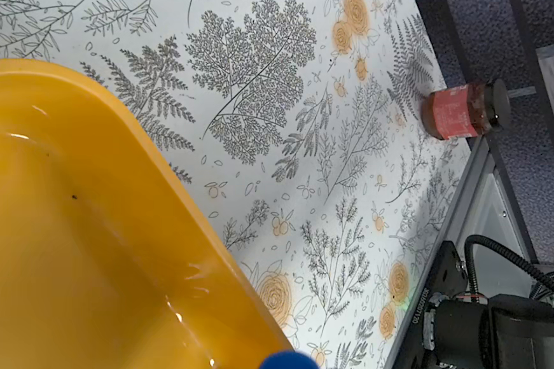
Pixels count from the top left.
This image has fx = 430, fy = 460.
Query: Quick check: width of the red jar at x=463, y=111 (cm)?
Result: I'd estimate 5.4cm.
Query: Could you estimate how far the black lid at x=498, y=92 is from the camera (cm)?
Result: Approximately 47.0cm.
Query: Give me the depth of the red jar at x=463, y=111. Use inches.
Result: It's 18.8in away.
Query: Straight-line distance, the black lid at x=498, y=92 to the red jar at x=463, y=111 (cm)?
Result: About 4.0cm.
